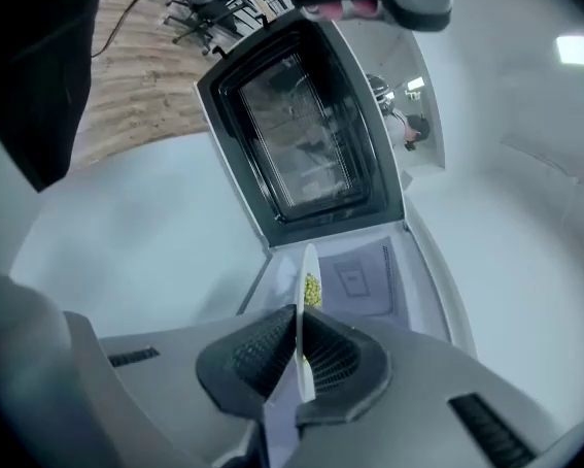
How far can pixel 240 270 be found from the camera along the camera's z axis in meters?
0.252

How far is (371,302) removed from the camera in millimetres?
343

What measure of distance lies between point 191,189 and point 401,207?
0.295 m

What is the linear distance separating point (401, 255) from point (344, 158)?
147 millimetres

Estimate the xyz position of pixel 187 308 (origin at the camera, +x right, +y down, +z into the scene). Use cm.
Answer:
(-13.0, 9.3, 16.6)

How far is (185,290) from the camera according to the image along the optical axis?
171mm

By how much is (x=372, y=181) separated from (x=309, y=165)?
0.093 meters

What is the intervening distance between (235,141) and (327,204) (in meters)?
0.180

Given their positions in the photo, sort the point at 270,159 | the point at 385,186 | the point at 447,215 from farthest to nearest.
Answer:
the point at 447,215 > the point at 270,159 > the point at 385,186

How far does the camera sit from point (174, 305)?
153mm

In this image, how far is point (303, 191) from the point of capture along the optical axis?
242mm

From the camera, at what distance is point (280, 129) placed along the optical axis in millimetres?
206

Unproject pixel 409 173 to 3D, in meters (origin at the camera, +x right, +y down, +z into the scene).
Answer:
(1.628, -0.846, 1.749)

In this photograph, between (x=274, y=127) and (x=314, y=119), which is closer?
(x=314, y=119)

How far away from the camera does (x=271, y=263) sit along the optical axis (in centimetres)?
28.6

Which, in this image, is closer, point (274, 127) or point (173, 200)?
point (173, 200)

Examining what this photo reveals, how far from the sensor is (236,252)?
25.3 centimetres
